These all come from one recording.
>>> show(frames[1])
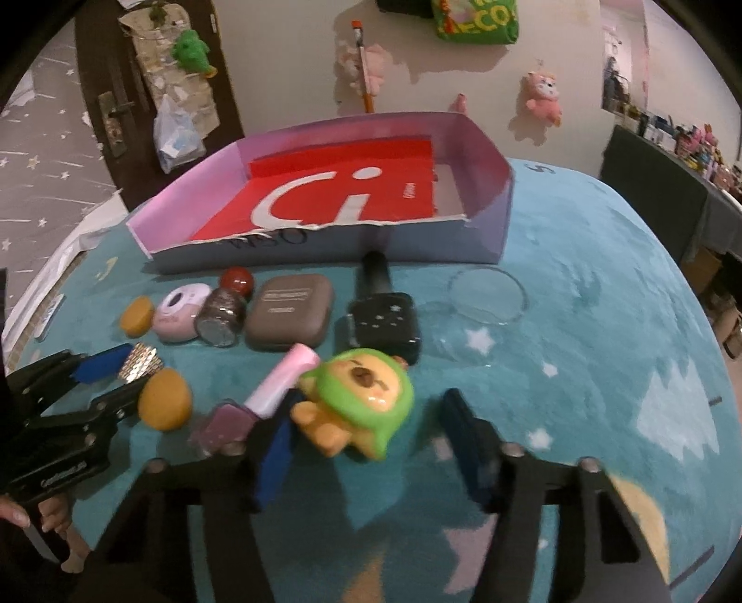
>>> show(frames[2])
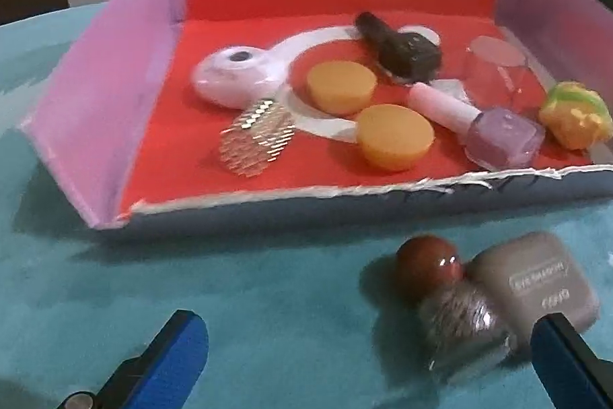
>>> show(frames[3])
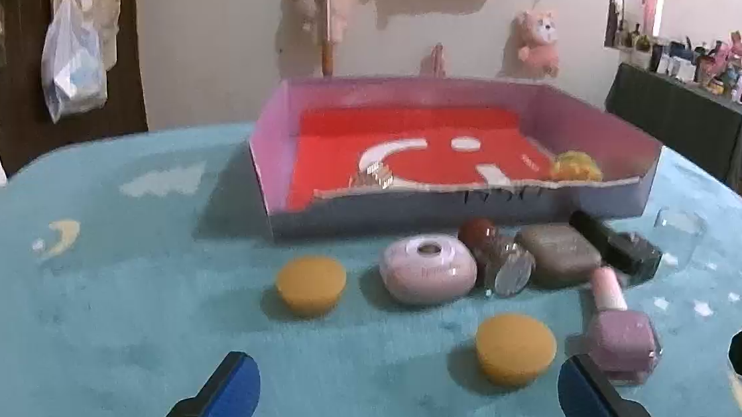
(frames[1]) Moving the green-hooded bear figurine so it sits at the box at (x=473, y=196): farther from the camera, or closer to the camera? farther
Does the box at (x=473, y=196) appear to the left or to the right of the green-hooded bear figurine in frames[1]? right
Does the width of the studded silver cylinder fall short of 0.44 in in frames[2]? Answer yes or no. No.
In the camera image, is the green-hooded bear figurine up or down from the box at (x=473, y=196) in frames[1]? down
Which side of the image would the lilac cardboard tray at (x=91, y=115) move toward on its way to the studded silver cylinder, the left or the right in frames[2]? right
